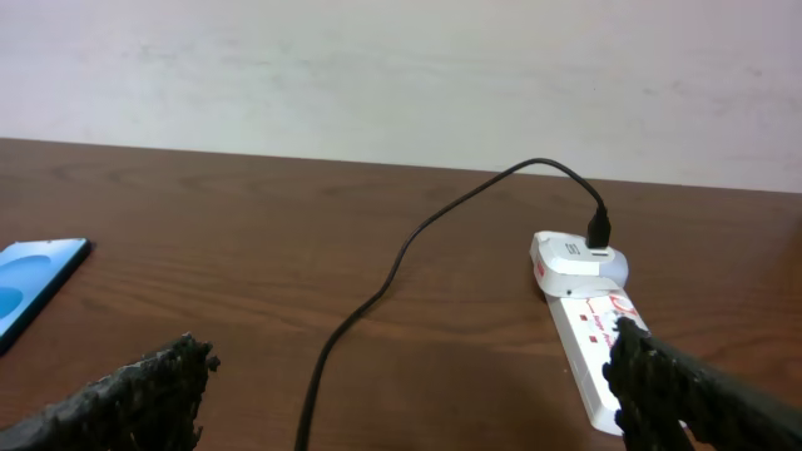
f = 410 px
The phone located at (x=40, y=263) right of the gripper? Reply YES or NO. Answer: NO
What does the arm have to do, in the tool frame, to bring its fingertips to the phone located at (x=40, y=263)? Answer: left: 33.2 cm, down: 11.8 cm, forward: 25.0 cm
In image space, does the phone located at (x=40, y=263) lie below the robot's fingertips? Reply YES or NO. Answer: NO
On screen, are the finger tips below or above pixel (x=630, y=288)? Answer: below
